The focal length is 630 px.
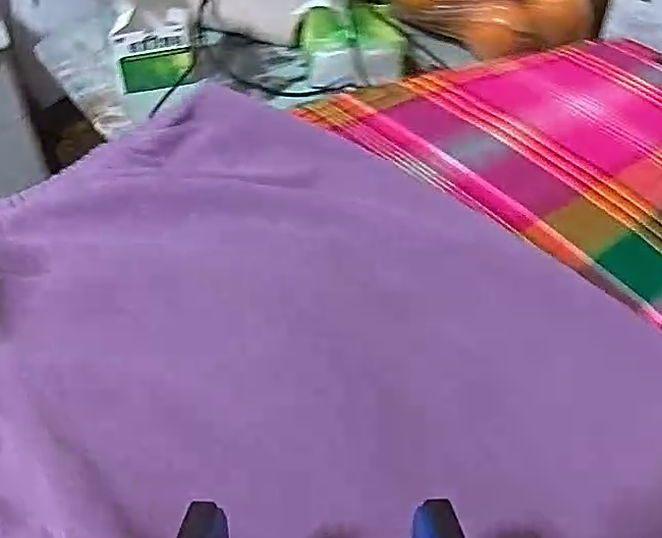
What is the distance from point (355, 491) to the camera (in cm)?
16.2

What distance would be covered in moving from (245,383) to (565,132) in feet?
0.777

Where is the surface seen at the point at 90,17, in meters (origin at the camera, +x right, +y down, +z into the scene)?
(-0.471, -0.514, 1.118)

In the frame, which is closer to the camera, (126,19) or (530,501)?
(530,501)

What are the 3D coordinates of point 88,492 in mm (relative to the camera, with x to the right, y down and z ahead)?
(-69, 61, 159)

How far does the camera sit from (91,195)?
270mm

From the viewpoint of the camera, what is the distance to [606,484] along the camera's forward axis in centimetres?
16.1

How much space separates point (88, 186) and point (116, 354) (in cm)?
11.2

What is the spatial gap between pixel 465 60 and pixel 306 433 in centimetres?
61.3

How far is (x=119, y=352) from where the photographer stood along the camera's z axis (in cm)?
20.0

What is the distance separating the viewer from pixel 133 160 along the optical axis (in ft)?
0.961

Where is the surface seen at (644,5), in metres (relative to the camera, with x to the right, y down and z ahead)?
(0.609, -0.537, 1.050)

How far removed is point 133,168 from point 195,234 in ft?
0.224

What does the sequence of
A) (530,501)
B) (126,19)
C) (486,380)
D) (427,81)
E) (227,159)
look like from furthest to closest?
(126,19) > (427,81) > (227,159) > (486,380) > (530,501)

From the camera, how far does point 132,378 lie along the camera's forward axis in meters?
0.191

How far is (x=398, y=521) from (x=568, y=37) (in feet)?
2.146

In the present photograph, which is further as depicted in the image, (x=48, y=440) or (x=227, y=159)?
(x=227, y=159)

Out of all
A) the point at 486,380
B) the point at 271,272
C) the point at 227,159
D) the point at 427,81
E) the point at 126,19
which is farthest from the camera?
the point at 126,19

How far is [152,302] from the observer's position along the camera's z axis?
216 millimetres

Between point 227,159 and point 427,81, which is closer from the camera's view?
point 227,159

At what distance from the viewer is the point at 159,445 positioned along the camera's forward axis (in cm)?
17.2

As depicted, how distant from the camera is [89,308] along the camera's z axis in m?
0.215

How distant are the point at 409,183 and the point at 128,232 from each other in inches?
4.67
